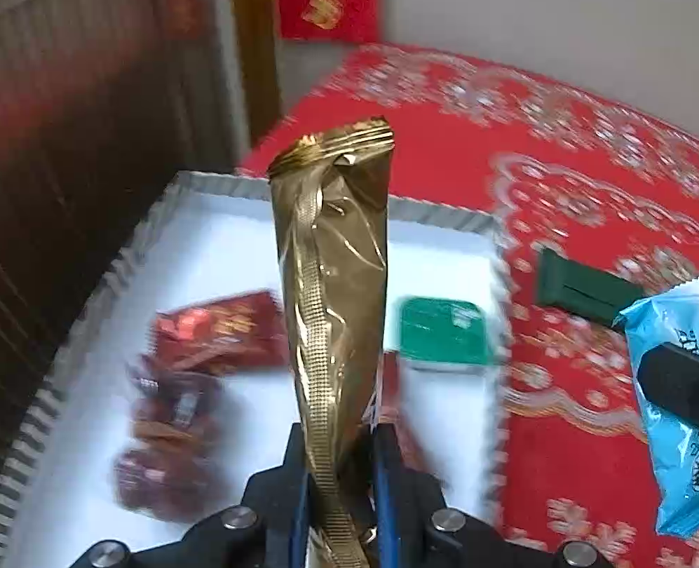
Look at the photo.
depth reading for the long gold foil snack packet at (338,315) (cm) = 10.4
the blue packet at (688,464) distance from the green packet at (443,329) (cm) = 14.8
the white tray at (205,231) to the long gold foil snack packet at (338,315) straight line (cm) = 22.2
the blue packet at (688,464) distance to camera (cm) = 9.4
